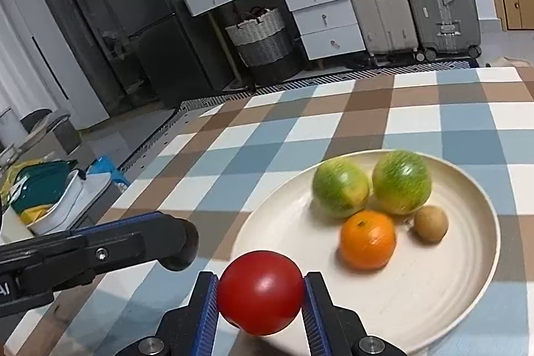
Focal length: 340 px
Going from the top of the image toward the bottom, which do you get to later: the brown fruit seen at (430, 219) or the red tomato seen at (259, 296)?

The red tomato.

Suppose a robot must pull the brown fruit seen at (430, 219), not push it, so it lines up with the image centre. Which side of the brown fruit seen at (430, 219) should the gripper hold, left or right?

Left.

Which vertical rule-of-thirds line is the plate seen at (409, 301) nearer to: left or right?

Right.

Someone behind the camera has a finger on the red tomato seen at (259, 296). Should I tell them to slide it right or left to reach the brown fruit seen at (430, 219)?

Right.

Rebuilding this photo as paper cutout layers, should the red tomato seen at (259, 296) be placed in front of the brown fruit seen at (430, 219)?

Yes.

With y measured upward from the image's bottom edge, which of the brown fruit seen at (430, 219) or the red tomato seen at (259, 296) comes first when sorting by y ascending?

The red tomato.

